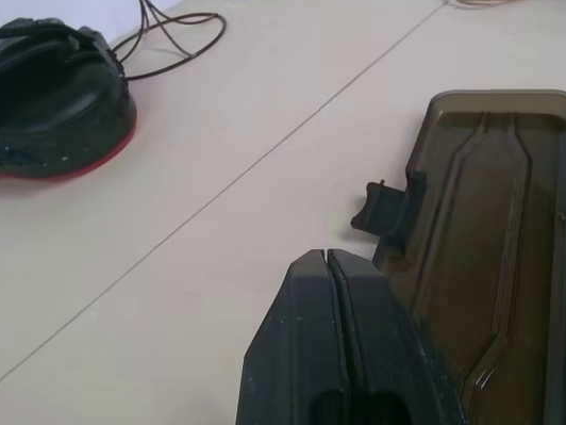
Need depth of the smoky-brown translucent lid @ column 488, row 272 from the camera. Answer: Approx. 18.4 centimetres
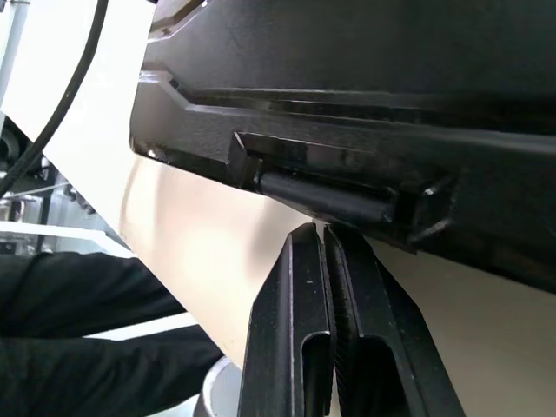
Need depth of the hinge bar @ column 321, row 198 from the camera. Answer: Approx. 6.8 centimetres
